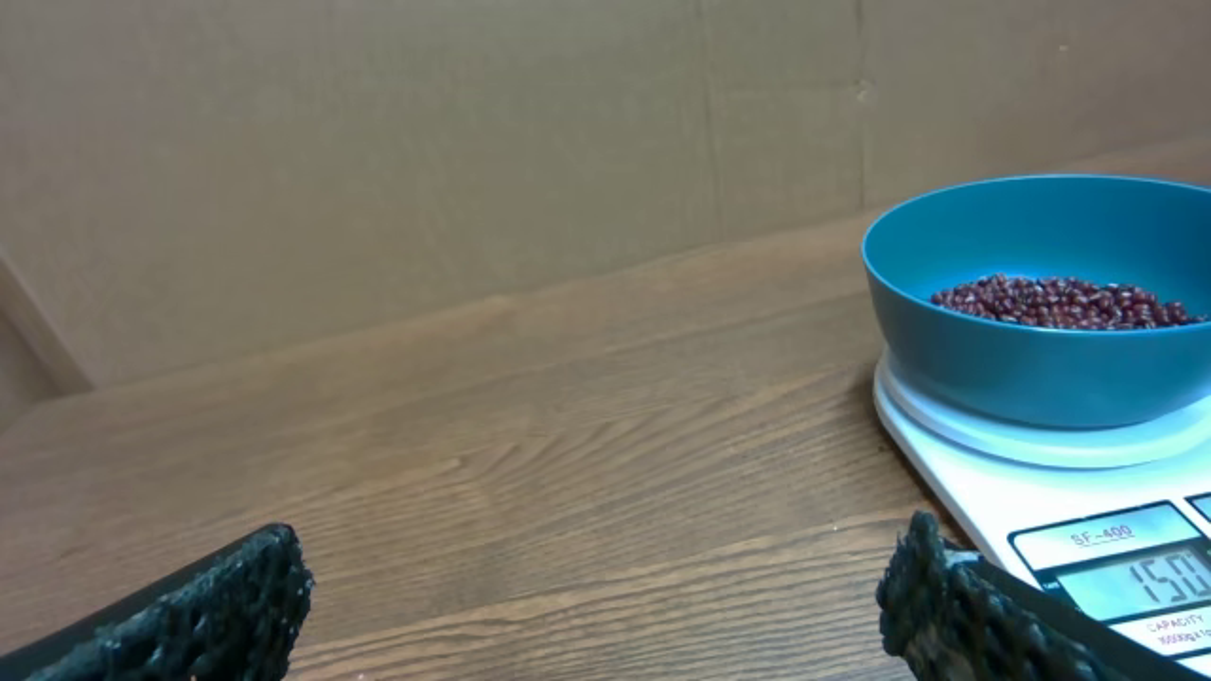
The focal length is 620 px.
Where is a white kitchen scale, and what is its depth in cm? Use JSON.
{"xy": [1079, 504], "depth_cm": 25.6}
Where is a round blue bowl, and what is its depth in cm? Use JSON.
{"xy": [1107, 229], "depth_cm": 33.1}
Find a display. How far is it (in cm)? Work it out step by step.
Pixel: (1158, 579)
Opposite edges: (1130, 556), (1140, 614)
Span in the image = √((1140 - 1130)² + (614 - 556)²) = 59 px
Actual span ≈ 2.2 cm
Depth = focal length × actual span / span in the image = 620 × 2.2 / 59 = 23.1 cm
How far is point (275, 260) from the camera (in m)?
0.584
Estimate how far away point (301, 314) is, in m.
0.612
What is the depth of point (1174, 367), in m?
0.229
